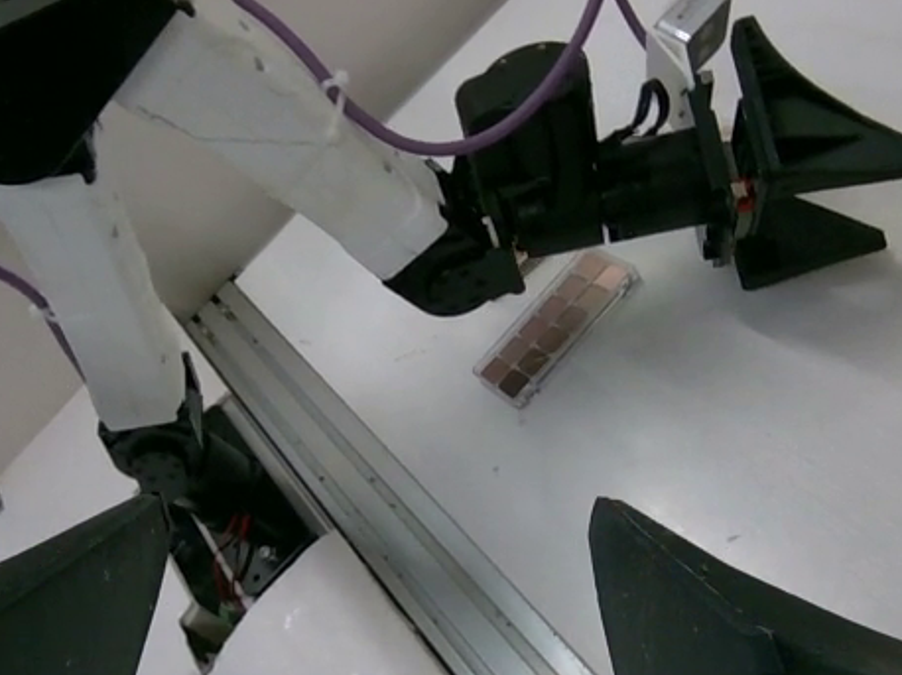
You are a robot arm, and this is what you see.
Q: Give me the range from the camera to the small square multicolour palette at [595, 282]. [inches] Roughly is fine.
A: Somewhere near 22 in.
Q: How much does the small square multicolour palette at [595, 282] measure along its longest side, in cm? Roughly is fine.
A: Looks like 13 cm.
